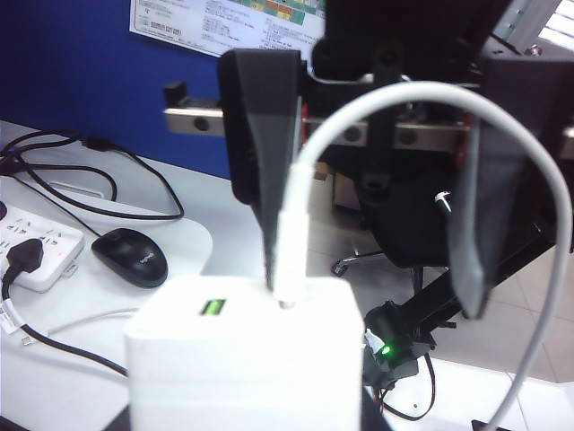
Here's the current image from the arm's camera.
Q1. Which would the camera see as farther away: the spot at 526,243 or the black mouse at 131,256?
a. the black mouse at 131,256
b. the spot at 526,243
A1. a

Q2. Estimate the distance that separates the black mouse at 131,256 and the spot at 511,289.
a. 96.1 cm
b. 192.8 cm
A2. b

Q3. camera distance: the spot at 527,289 less than the spot at 237,334?
a. No
b. Yes
A3. a

Q4. What distance is the spot at 443,189 from the camera at?
a. 68.5 cm
b. 159.8 cm
c. 104.6 cm
d. 244.2 cm
A4. b

Q5. Quick one: the spot at 511,289 or the spot at 108,406, which is farther out from the camera?
a. the spot at 511,289
b. the spot at 108,406
A5. a

Q6. In this picture, how far from the camera is the spot at 449,354?
a. 225.8 cm
b. 322.8 cm
c. 461.4 cm
d. 158.0 cm
A6. d

